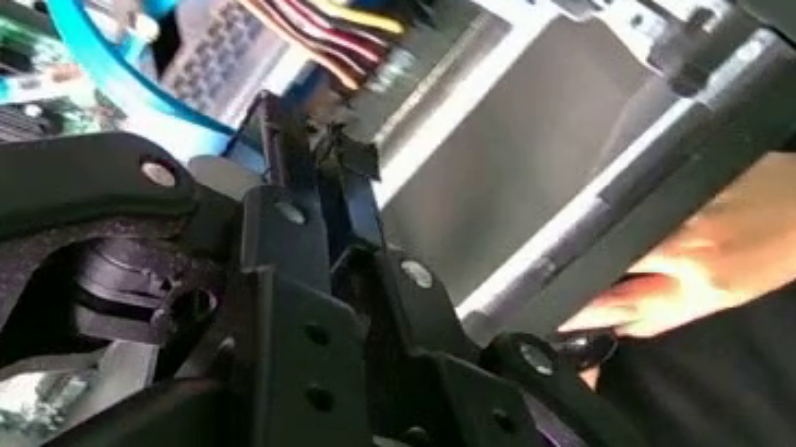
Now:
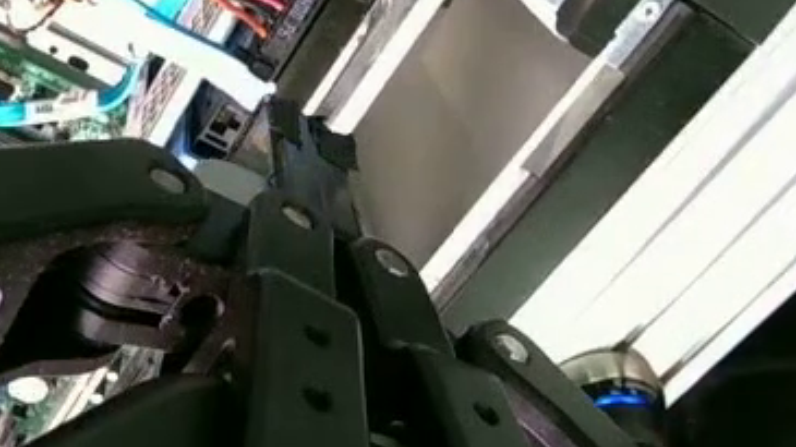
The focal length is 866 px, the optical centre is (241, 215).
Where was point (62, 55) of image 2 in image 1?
[25, 0]
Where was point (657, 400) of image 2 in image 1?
hidden
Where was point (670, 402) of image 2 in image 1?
hidden
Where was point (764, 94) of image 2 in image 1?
hidden
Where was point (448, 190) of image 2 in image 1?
[477, 173]
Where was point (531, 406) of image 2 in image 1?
on the gripper
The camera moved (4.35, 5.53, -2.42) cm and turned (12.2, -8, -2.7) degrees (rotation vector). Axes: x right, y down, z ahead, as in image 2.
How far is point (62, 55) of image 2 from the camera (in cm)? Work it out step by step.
In image 1: (25, 0)
Lens distortion: small
Without the rotation = (25, 0) rotated by (-12.2, 8, 2.7) degrees = (160, 185)
Parallax in y = 185 - 55 = 130 px
Pixels from centre = 185 - 215 = -30 px
Depth = (focal length · move down - pixels from centre · move ahead) / parallax = (866 · 5.53 - (-30) · (-2.42)) / 130 = (4788.98 - 72.6) / 130 = 4716.38 / 130 = 36.3 cm
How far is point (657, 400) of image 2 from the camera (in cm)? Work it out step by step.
In image 1: hidden, so can't triangulate
Depth ≈ 46.6 cm
